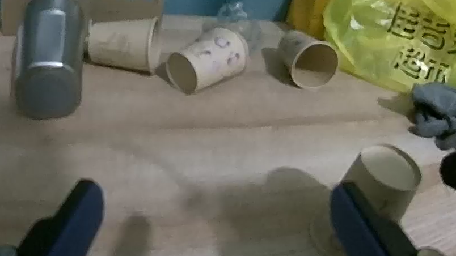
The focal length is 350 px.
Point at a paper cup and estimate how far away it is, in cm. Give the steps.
Position in the image: (220, 55)
Edges: (168, 76), (246, 42)
Span in pixels = sqrt((246 - 168)^2 + (76 - 42)^2) = 85 px
Real span ≈ 10.5 cm
Depth = focal length * real span / span in pixels = 350 * 10.5 / 85 = 43.2 cm
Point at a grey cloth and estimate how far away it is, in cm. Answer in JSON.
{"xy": [447, 114], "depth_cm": 40.9}
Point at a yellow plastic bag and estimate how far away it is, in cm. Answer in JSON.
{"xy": [402, 22], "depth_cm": 51.2}
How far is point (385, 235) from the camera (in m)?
0.08
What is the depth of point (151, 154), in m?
0.32
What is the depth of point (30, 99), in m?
0.31
